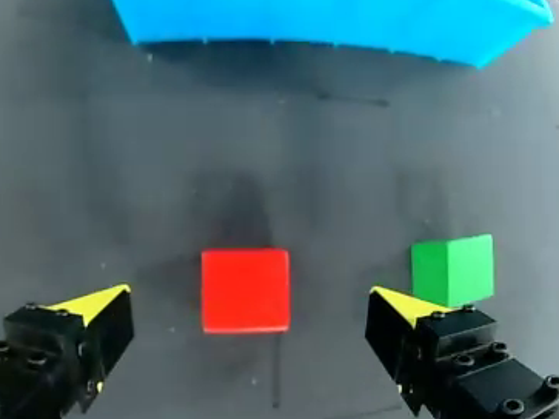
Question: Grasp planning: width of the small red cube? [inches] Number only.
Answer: 1.2

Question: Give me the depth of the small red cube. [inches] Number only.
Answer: 4.2

